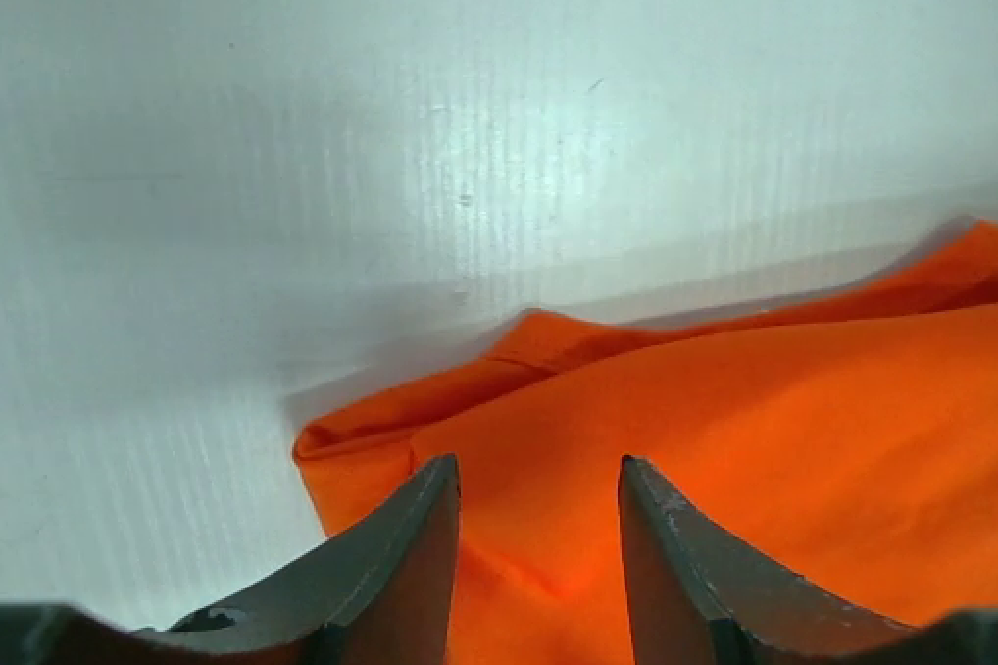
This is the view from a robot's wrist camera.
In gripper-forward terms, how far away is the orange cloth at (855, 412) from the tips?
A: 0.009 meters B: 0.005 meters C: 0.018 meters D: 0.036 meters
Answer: D
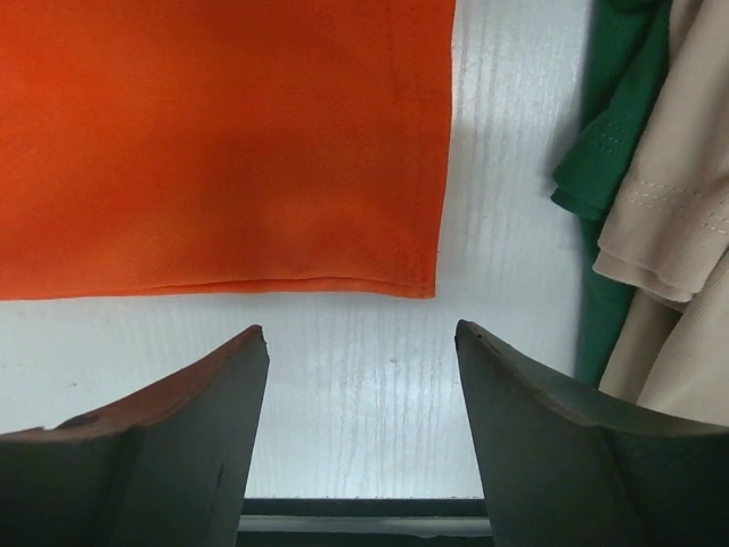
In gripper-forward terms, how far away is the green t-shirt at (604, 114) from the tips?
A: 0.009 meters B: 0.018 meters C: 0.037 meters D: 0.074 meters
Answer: C
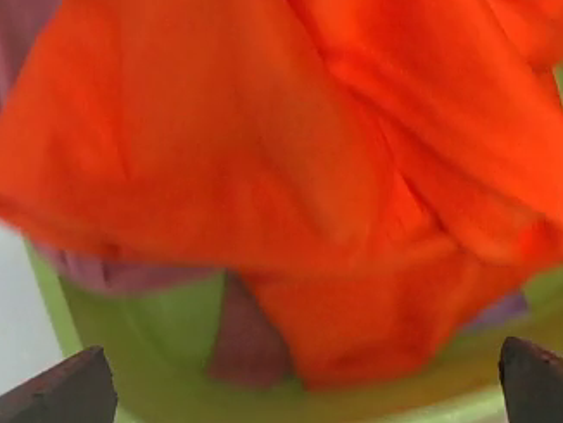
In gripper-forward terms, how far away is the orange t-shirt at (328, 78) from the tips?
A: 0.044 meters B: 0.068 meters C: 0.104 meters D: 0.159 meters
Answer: C
